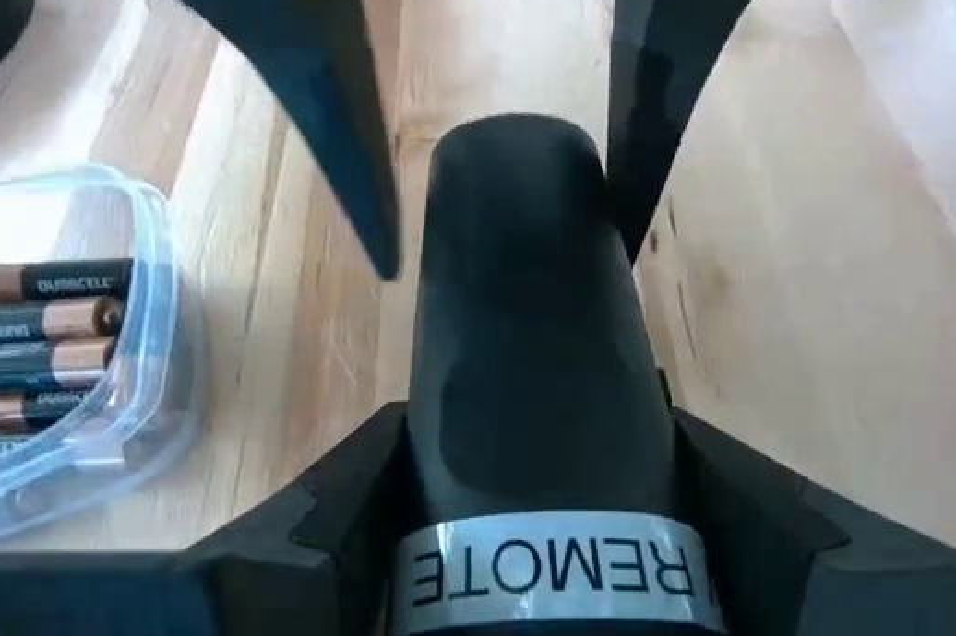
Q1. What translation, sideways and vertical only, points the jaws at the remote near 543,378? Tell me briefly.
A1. Move 0.000 metres right and 0.019 metres up.

